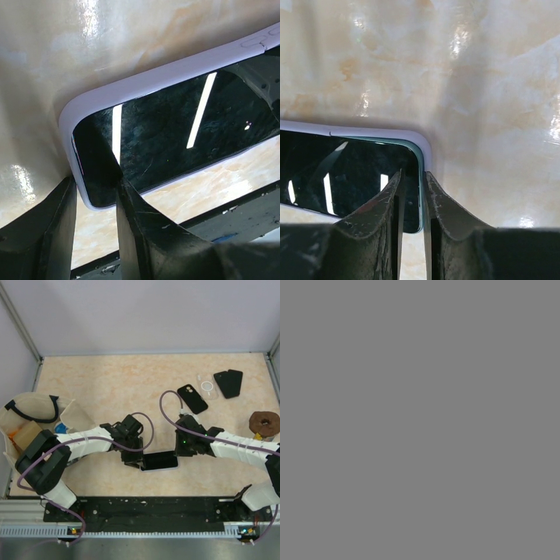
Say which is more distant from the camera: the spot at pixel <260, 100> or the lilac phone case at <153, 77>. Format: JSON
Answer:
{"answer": "spot at pixel <260, 100>"}
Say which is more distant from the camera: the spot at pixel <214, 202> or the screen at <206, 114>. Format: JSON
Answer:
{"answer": "spot at pixel <214, 202>"}
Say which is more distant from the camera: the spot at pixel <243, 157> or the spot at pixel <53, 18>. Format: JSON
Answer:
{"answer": "spot at pixel <243, 157>"}
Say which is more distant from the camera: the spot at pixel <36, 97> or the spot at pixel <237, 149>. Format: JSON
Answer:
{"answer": "spot at pixel <237, 149>"}
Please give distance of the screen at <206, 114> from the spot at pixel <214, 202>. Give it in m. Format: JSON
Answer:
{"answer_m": 0.139}
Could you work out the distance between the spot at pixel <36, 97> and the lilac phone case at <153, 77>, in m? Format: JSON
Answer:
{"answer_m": 0.046}
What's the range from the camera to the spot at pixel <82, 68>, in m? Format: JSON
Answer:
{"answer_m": 0.106}
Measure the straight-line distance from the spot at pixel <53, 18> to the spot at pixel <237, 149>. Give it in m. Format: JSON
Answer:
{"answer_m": 0.134}
